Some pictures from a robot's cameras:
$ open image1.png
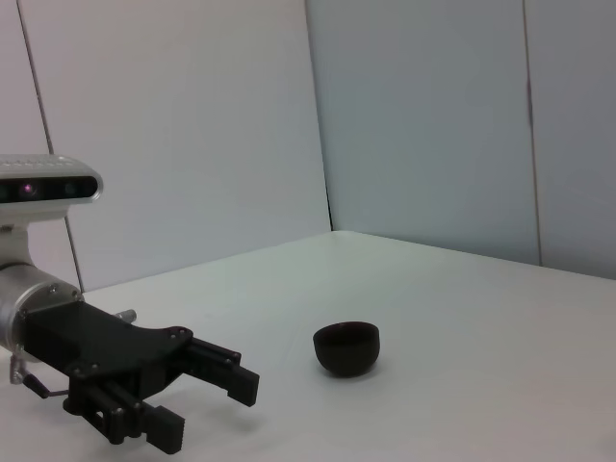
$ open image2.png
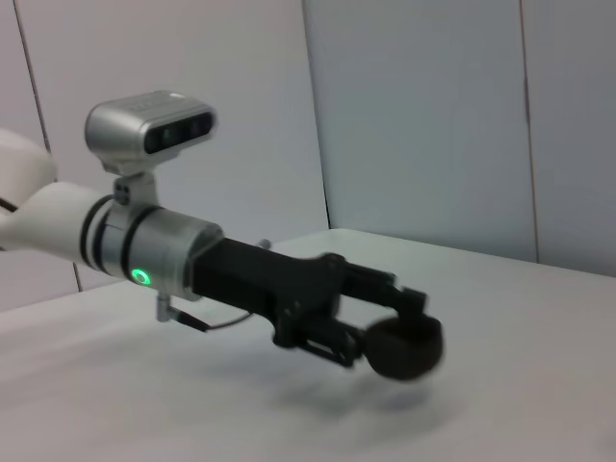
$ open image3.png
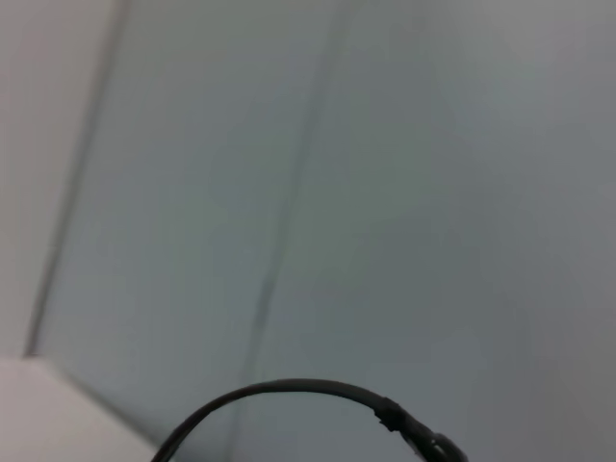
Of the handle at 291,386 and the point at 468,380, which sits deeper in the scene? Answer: handle at 291,386
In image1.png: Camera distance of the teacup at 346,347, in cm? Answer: 42.7
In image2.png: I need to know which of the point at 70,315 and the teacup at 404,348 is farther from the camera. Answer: point at 70,315
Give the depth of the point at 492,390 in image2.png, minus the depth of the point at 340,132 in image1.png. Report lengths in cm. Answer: -52.1
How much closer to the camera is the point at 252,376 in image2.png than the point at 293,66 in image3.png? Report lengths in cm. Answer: 10.9
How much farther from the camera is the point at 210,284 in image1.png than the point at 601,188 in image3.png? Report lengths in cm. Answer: 39.1
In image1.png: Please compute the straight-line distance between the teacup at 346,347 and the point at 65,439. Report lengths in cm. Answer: 20.4
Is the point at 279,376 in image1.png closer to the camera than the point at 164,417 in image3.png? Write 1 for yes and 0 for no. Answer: 1
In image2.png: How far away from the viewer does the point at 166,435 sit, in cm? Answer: 39.0
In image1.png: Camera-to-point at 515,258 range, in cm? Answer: 70.0
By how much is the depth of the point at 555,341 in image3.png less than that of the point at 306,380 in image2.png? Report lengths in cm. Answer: 6.9
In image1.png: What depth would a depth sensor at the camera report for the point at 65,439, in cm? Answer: 40.5
